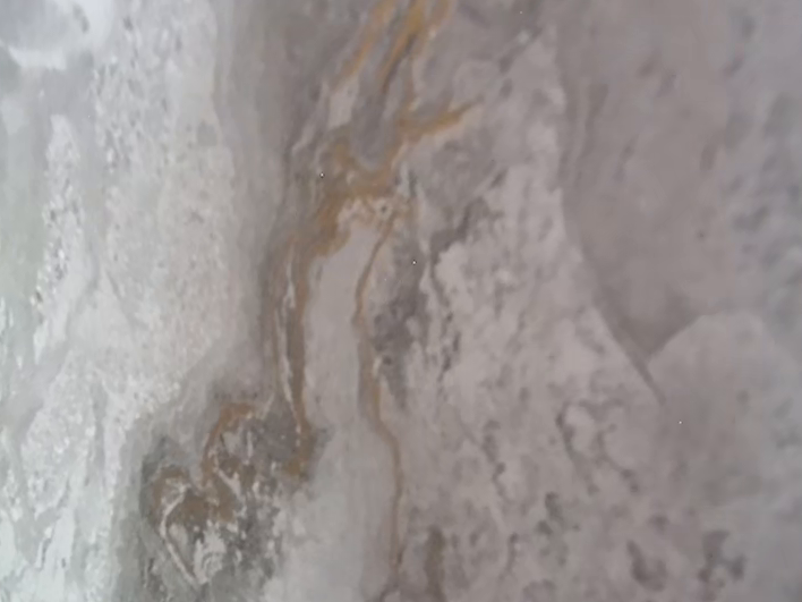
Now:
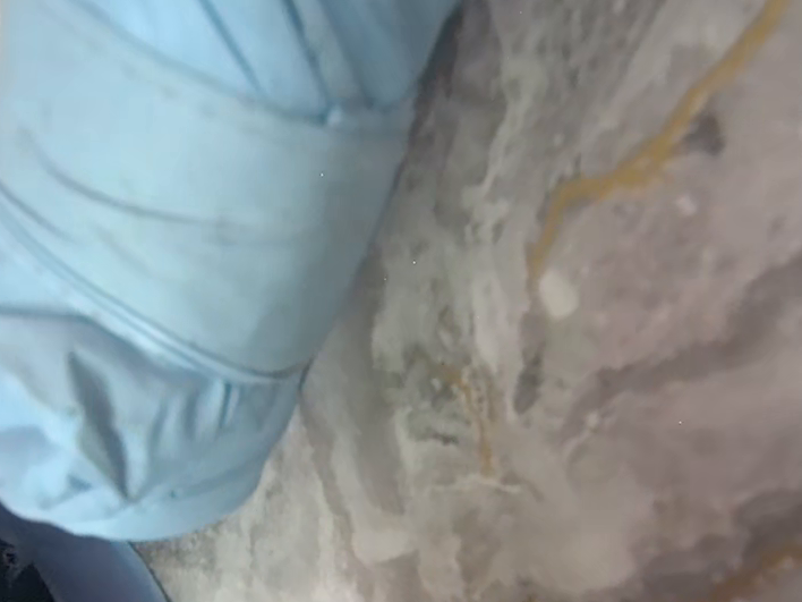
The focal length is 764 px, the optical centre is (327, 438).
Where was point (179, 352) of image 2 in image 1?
out of view
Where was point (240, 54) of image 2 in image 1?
out of view
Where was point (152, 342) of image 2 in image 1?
out of view
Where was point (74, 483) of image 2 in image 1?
out of view
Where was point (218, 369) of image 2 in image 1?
out of view
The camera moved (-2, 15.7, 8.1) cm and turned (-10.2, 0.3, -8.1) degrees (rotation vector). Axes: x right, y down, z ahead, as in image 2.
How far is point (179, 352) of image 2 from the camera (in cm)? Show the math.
Match in image 1: out of view, so can't triangulate
Estimated depth: about 8.2 cm
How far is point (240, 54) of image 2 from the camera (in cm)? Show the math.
Match in image 1: out of view, so can't triangulate
Estimated depth: about 6.4 cm
